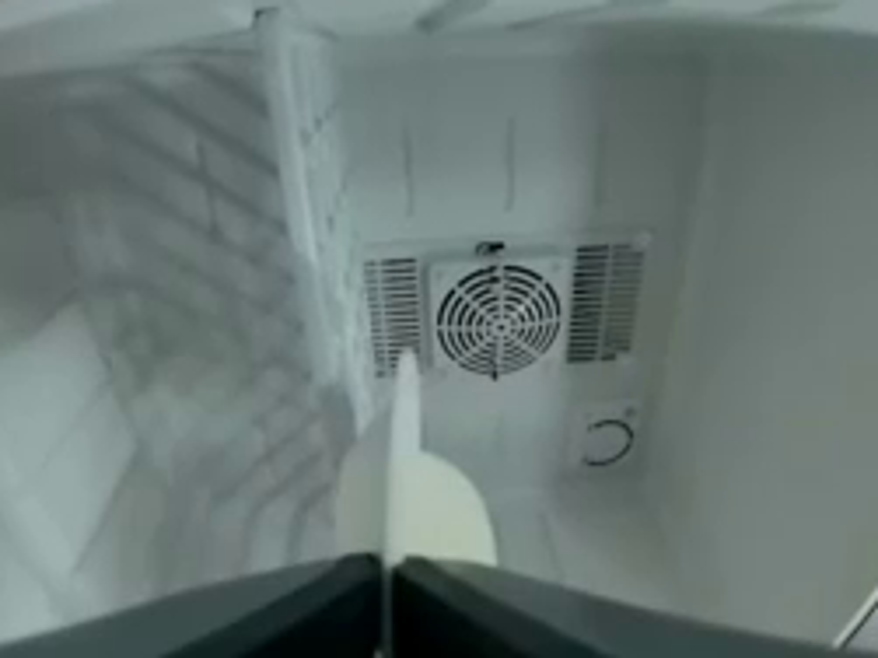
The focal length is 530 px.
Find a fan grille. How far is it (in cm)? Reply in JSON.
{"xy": [498, 316], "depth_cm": 32.3}
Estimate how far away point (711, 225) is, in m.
0.287
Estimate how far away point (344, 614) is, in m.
0.090
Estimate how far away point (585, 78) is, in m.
0.268
